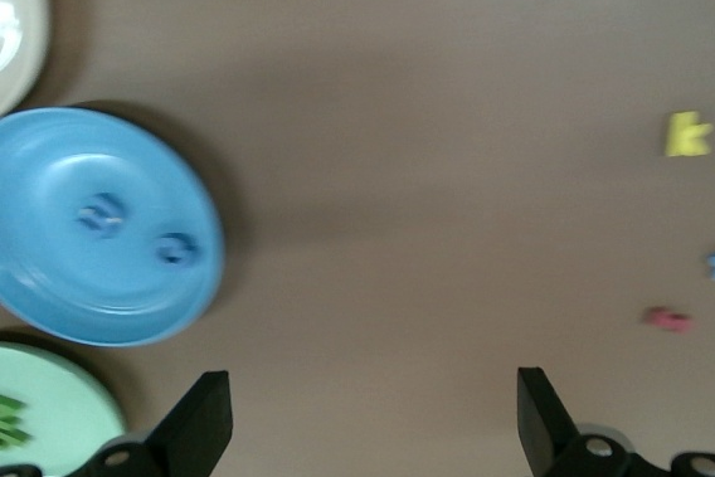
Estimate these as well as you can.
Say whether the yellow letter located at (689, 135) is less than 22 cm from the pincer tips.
no
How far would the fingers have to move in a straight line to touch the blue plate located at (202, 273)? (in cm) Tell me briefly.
27.1 cm from the fingertips.
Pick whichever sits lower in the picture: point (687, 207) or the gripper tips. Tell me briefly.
The gripper tips are lower in the picture.
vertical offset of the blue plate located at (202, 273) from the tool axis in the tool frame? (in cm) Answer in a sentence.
In the gripper frame, the vertical correction needed to align with the blue plate located at (202, 273) is 2.5 cm down.
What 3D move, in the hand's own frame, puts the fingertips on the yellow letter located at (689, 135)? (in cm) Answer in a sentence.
Shift 22.2 cm to the right, 8.4 cm up and 20.2 cm forward.
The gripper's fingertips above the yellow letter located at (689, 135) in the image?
No.
